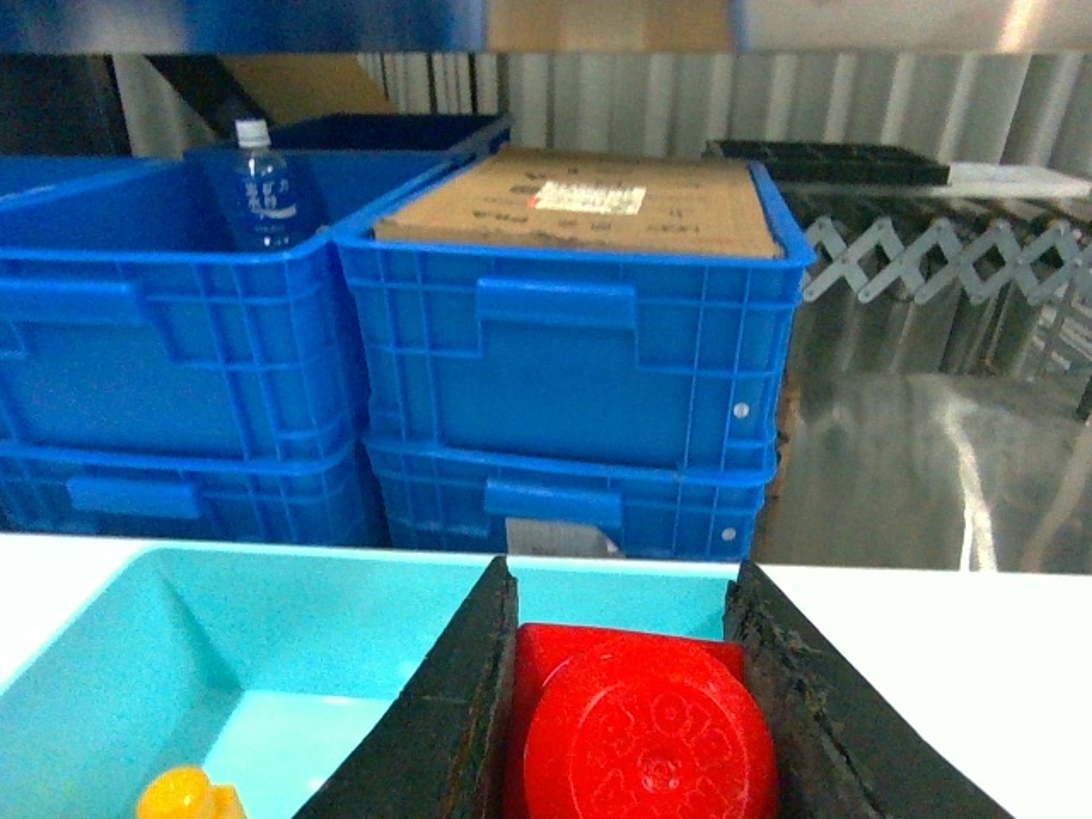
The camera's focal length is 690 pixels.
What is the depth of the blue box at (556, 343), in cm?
48.4
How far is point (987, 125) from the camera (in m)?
1.628
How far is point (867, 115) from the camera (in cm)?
160.1
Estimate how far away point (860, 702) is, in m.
0.071
